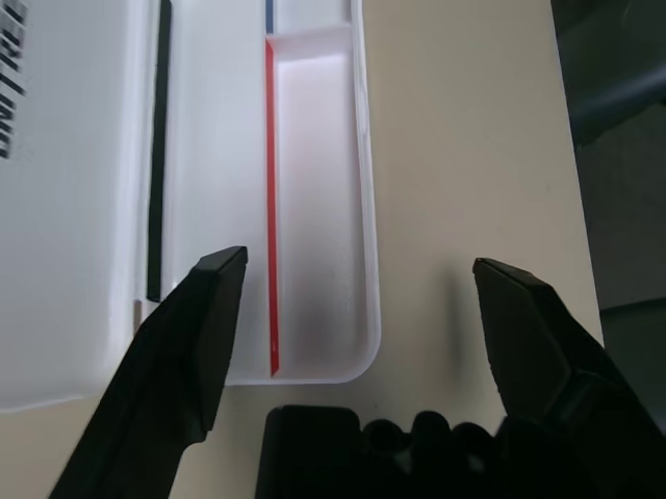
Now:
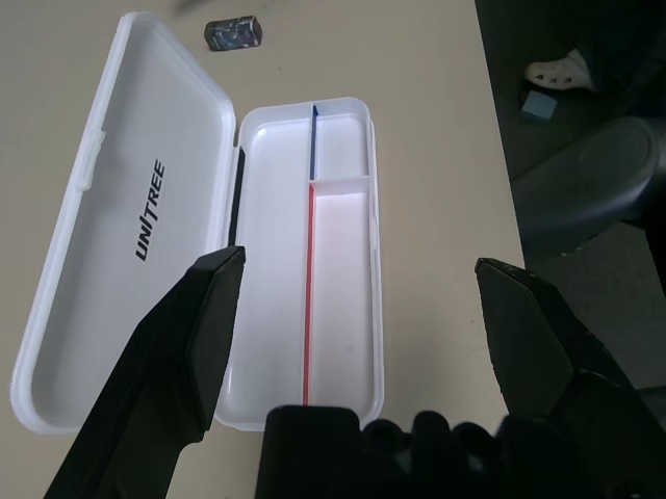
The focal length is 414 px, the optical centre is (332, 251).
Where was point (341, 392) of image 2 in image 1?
[323, 331]
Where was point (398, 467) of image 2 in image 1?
on the gripper
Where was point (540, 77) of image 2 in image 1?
out of view
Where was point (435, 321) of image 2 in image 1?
[448, 232]
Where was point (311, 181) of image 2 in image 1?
[269, 36]
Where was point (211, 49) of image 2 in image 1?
out of view
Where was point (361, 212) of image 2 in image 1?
[342, 82]
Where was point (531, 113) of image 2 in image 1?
out of view
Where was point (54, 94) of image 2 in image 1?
out of view
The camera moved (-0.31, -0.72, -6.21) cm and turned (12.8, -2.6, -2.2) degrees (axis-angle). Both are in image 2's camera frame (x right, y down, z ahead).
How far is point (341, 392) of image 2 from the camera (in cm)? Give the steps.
In image 1: (323, 331)
Lens distortion: small
Without the rotation = (323, 331) rotated by (-12.8, 2.6, 2.2) degrees = (337, 433)
Disparity in y = 433 - 392 = 41 px
Pixels from centre = 433 - 251 = 182 px
Depth = (focal length · move down - pixels from centre · move ahead) / disparity = (414 · (-0.72) - 182 · (-6.21)) / 41 = (-298.08 - (-1130.22)) / 41 = 832.14 / 41 = 20.3 cm
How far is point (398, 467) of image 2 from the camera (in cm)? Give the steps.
In image 1: it moves with the camera, so can't triangulate
Depth ≈ 5.6 cm
